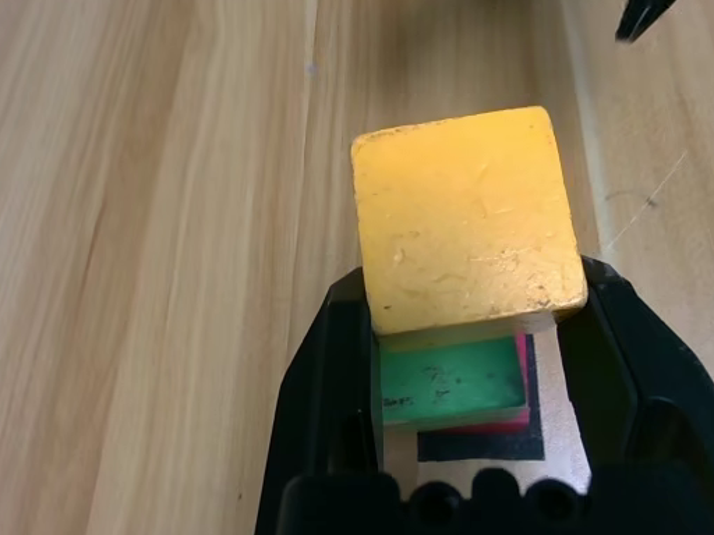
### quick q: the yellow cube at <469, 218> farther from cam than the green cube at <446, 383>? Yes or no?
No.

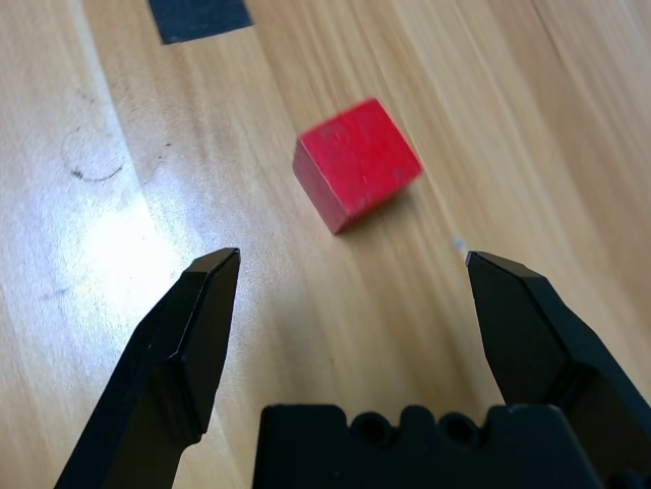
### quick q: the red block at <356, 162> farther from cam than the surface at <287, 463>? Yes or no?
Yes.

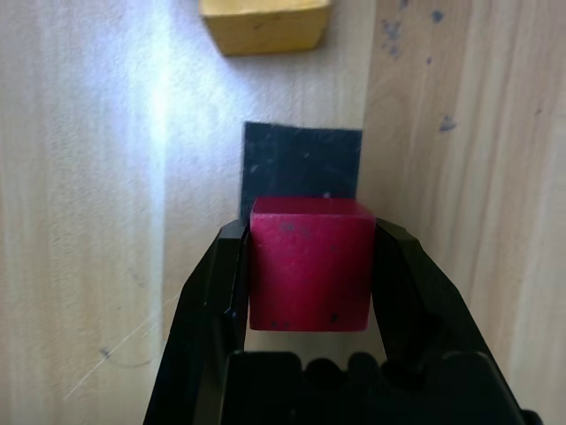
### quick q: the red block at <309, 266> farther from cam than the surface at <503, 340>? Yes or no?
No.

